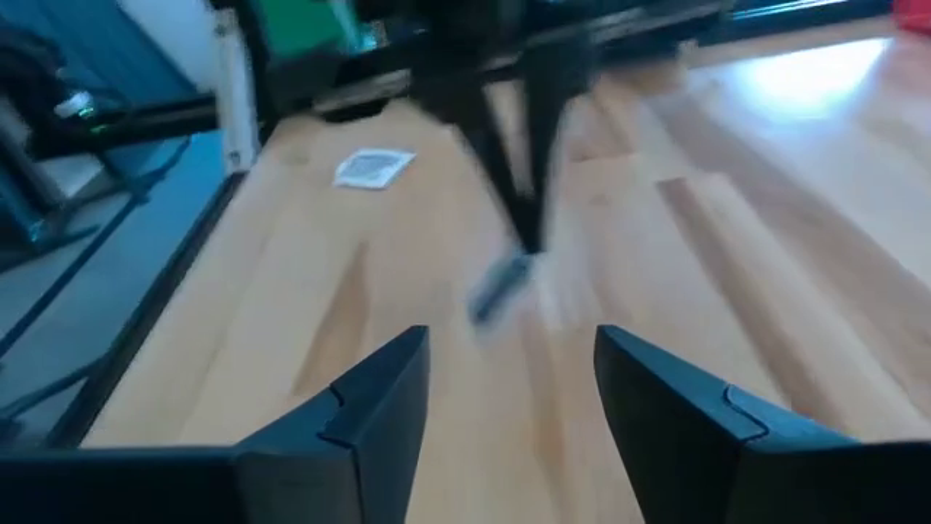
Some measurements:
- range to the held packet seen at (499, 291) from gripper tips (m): 0.15
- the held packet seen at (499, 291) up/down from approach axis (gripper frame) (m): down: 0.05
